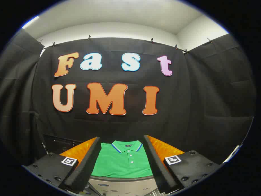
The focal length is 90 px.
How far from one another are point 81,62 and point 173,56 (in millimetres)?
1108

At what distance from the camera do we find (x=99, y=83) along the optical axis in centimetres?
81.7

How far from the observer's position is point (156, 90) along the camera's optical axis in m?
0.91

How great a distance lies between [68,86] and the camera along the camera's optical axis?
0.75 meters

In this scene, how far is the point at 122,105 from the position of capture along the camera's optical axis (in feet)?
2.78

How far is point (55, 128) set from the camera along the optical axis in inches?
27.49

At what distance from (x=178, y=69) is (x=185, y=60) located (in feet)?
0.84

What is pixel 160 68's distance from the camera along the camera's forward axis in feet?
3.05

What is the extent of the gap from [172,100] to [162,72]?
1.230 ft

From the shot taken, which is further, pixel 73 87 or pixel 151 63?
pixel 151 63

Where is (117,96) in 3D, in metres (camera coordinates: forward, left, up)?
(0.843, 0.115, 0.014)

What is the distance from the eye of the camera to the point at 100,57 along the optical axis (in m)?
0.83

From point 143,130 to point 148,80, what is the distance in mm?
596

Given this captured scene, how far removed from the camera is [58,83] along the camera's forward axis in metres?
0.73

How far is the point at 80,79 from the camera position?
0.78 m

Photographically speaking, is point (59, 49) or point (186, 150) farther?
point (186, 150)

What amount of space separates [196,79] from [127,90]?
84.9cm

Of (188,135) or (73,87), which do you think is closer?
(73,87)

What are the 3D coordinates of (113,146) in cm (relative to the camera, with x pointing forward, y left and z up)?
(42.6, 9.0, -30.8)

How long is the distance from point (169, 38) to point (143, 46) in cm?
59.9

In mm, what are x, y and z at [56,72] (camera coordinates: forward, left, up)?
(720, 827, 341)
